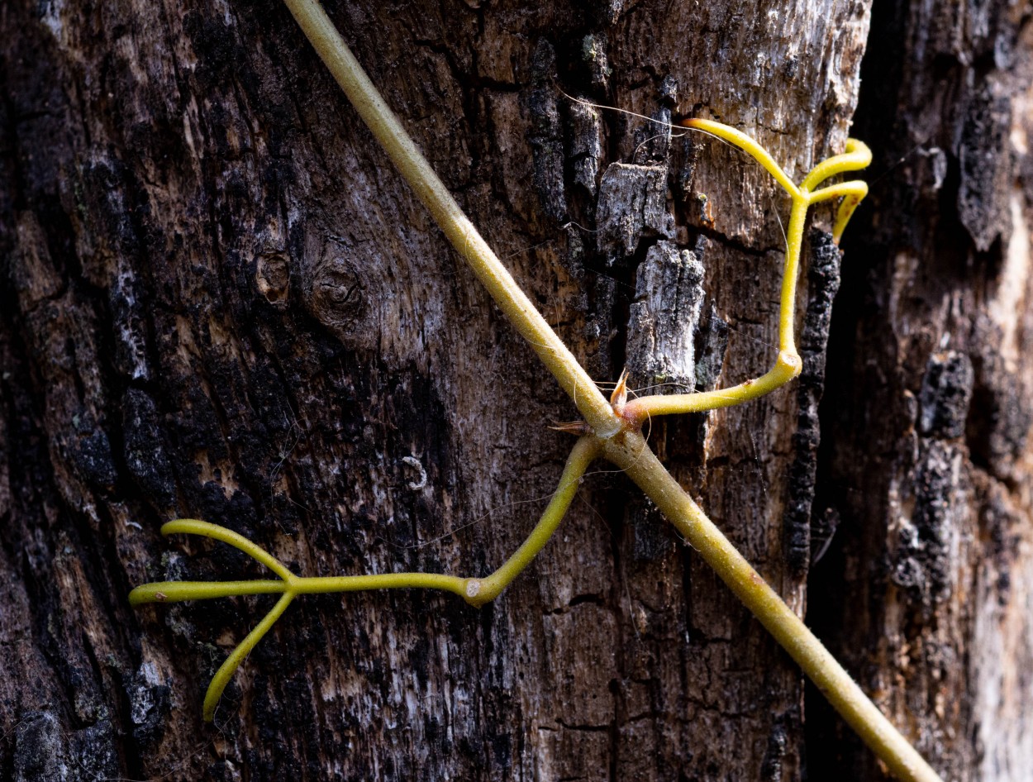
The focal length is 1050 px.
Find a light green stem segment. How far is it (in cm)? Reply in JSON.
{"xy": [348, 580], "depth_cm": 6.9}
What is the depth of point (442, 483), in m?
0.07
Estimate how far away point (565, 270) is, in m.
0.07
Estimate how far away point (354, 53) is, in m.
0.07
